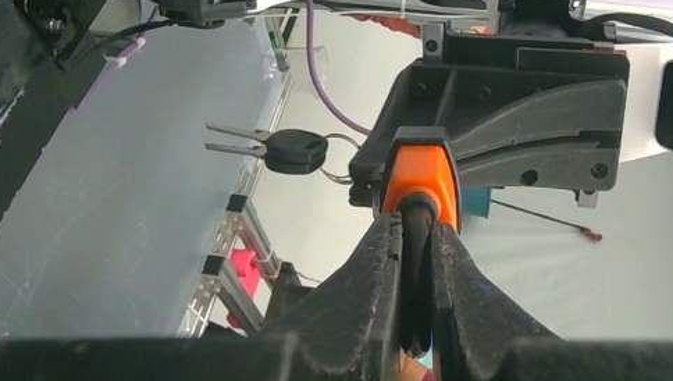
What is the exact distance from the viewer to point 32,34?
527mm

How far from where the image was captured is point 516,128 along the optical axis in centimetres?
24.2

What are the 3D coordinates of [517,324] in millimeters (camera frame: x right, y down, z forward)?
(25, 18, 80)

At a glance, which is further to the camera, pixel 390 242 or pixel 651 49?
pixel 651 49

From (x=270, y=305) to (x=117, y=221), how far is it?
0.530 metres

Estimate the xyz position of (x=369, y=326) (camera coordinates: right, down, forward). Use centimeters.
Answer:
(0.5, 1.8, 8.0)

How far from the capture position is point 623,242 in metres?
2.872

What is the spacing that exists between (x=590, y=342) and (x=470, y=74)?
0.243m

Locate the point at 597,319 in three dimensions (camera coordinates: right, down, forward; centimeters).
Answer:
(122.6, 60.9, 271.8)

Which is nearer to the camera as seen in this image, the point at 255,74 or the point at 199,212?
the point at 199,212

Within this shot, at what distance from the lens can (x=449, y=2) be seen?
607 millimetres

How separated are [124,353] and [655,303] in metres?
3.134

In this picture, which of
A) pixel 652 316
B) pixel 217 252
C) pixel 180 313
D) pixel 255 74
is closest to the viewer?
pixel 180 313

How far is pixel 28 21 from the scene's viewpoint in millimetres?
520

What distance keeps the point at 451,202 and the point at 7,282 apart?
501 millimetres

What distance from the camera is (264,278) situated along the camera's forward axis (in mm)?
1175

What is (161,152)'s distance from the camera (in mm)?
757

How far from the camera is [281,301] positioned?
3.868ft

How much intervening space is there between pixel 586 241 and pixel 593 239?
1.52 inches

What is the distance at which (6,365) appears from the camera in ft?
0.118

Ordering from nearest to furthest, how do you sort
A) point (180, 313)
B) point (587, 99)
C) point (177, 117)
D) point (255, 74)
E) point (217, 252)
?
1. point (587, 99)
2. point (177, 117)
3. point (180, 313)
4. point (217, 252)
5. point (255, 74)

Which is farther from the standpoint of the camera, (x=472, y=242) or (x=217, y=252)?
(x=472, y=242)

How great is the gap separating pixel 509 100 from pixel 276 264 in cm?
94.4
